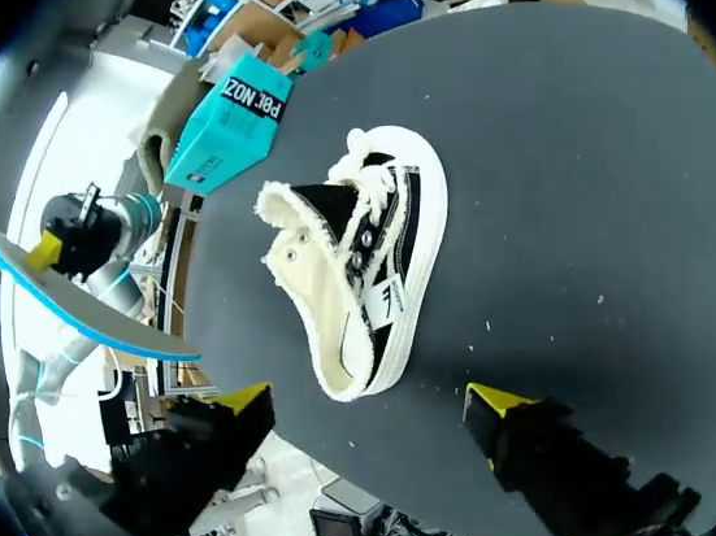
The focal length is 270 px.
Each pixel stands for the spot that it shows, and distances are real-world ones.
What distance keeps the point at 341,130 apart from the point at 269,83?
0.277 m

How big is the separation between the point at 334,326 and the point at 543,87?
0.330 meters

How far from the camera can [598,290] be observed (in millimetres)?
144

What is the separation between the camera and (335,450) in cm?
26.5

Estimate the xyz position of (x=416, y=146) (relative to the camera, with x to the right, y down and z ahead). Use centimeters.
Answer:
(5.2, -11.2, 22.7)

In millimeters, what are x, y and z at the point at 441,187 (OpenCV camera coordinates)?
(73, -72, 226)

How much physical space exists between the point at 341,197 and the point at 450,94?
0.203m

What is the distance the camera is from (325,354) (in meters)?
0.239

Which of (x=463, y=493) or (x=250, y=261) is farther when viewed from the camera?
(x=250, y=261)

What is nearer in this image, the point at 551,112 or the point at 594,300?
the point at 594,300

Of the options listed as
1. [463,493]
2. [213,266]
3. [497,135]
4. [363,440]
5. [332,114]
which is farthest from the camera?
[213,266]

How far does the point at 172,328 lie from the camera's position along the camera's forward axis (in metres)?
1.137

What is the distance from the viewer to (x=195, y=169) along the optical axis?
526 mm

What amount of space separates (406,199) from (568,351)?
0.175 m

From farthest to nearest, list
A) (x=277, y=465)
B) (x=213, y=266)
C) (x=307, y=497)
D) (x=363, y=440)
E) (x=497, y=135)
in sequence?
(x=277, y=465) > (x=307, y=497) > (x=213, y=266) > (x=363, y=440) > (x=497, y=135)

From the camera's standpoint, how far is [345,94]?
0.377m

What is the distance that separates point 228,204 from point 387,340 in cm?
52.5

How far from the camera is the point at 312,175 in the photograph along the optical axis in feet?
1.231

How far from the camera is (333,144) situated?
361 mm

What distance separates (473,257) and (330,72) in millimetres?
454

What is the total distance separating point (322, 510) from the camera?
75.4 cm

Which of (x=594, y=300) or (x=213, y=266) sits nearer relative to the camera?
(x=594, y=300)

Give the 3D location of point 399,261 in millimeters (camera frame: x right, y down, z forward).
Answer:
(33, -5, 212)
